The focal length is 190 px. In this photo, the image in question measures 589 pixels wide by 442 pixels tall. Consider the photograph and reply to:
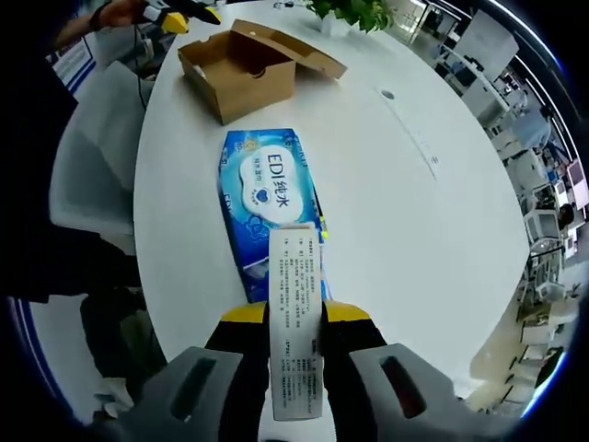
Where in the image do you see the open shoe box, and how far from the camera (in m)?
[241,69], 0.359 m

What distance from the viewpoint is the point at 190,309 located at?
21.5 centimetres

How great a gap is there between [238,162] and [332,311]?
21.2 cm

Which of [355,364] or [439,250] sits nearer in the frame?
[355,364]

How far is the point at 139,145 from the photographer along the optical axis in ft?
0.918

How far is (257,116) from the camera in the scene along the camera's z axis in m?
0.318

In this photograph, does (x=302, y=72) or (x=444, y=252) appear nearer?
(x=444, y=252)

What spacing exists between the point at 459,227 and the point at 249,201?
0.405 meters

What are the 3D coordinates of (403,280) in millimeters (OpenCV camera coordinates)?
(168, 96, 257)

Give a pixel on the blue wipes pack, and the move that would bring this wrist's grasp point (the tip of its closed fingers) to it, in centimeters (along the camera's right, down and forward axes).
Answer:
(269, 207), offset (-4.2, -6.8, 10.0)

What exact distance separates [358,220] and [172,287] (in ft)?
0.943

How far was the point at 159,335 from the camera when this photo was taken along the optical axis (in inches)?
7.66

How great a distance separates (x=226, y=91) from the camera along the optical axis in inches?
9.42

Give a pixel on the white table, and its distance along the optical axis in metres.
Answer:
(414, 239), 0.278 metres

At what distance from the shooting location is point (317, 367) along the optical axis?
0.079 meters

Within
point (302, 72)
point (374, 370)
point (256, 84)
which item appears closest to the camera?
point (374, 370)

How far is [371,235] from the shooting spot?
10.74 inches

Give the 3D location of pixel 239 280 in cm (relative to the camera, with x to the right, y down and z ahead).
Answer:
(-7.2, 8.1, 23.6)

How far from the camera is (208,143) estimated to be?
291 millimetres

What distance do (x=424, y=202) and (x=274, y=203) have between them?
274 millimetres
